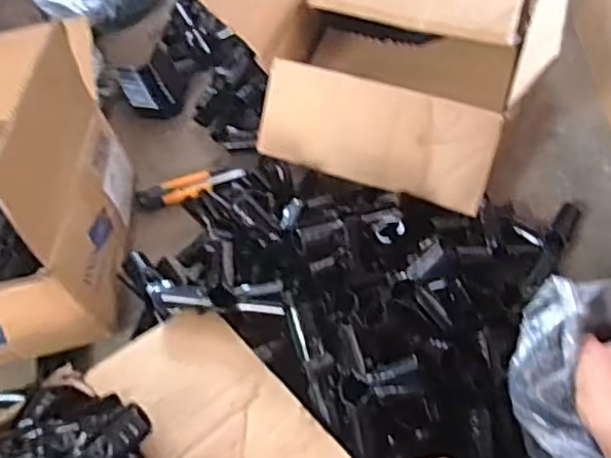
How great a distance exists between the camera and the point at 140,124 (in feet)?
3.441

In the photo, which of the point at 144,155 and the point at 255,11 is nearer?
the point at 255,11

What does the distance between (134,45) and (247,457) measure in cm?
77.8

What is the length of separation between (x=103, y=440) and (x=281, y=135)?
41.5 cm

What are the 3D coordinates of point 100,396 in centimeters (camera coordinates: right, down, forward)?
(-18.9, 15.5, 68.6)

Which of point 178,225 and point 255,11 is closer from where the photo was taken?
point 255,11

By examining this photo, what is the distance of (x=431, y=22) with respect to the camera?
908mm

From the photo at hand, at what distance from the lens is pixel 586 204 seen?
835mm

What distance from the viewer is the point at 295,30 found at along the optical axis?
0.933 meters

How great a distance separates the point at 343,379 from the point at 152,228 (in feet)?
1.320

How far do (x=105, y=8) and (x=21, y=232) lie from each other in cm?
57.0

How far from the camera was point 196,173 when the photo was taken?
969 mm

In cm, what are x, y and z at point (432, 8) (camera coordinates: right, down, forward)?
(19.4, -33.6, 91.3)

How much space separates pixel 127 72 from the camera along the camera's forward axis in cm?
105.9

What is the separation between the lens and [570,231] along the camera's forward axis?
810mm

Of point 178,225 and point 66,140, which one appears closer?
point 66,140

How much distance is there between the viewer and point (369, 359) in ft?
2.226

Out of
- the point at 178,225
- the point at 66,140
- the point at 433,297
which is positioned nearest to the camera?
the point at 433,297

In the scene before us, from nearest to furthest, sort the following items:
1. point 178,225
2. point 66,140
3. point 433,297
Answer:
point 433,297 < point 66,140 < point 178,225

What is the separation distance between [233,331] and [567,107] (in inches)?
23.99

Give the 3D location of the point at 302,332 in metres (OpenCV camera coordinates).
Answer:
(0.003, 0.102, 0.687)

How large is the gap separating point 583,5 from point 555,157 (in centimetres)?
30.6

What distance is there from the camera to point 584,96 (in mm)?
943
